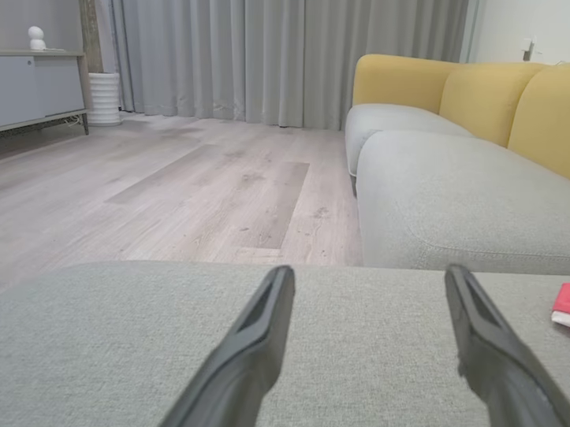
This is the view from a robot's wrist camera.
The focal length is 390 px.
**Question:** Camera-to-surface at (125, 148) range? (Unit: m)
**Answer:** Somewhere near 2.51 metres.

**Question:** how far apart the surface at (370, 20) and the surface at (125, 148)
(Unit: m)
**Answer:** roughly 2.21 metres

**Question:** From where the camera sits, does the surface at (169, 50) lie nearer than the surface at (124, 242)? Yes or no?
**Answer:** No

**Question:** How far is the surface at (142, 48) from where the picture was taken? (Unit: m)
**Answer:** Depth: 3.64 metres.

